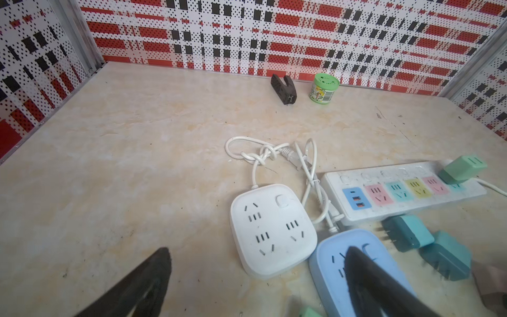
which one closer to gripper, the mint-green plug at [467, 165] or the white power strip at [372, 194]? the white power strip
distance gripper fingertips→the white socket block at [273, 230] in inches? 5.2 inches
